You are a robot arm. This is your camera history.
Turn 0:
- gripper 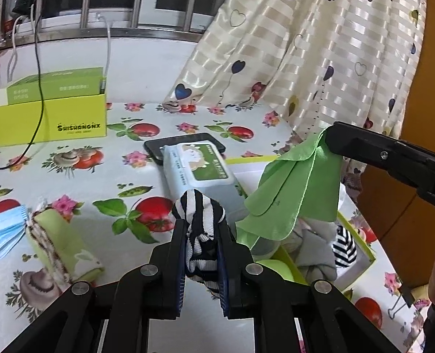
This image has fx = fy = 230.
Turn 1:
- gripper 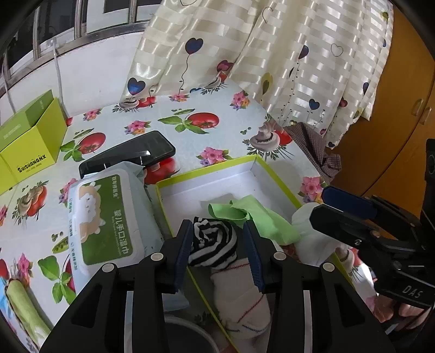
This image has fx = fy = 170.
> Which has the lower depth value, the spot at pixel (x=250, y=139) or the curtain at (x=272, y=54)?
spot at pixel (x=250, y=139)
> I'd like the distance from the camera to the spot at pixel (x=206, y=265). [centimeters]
12.8
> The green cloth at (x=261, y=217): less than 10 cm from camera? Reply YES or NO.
NO
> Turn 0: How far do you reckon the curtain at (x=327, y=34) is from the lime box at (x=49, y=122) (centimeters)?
77.0
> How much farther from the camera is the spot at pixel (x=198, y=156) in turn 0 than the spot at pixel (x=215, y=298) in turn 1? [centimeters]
20.4
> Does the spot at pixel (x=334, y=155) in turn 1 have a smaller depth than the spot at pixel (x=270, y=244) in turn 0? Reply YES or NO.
NO
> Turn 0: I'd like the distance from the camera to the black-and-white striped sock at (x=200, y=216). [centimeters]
12.1
